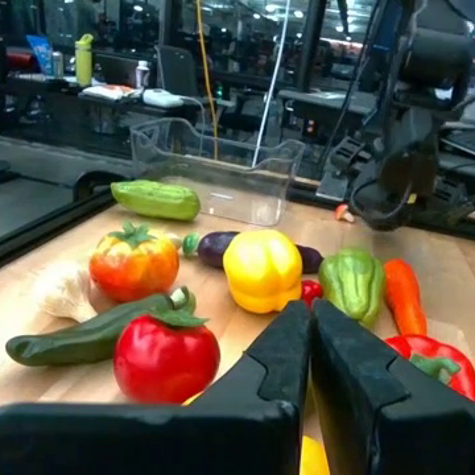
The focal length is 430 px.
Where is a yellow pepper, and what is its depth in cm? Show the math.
Pixel: (261, 257)
Edge pixels: (262, 230), (262, 313)
Span in the image = 313 - 230 = 83 px
Actual span ≈ 8.4 cm
Depth = focal length * actual span / span in the image = 430 * 8.4 / 83 = 43.5 cm
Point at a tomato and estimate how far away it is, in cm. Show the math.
Pixel: (136, 256)
Edge pixels: (97, 247), (172, 284)
Span in the image = sqrt((172 - 97)^2 + (284 - 247)^2) = 84 px
Actual span ≈ 7.7 cm
Depth = focal length * actual span / span in the image = 430 * 7.7 / 84 = 39.4 cm
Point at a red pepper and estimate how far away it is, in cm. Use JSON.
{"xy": [438, 358], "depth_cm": 27.3}
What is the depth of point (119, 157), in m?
3.54
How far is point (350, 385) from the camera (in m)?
0.07
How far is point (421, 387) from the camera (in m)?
0.06
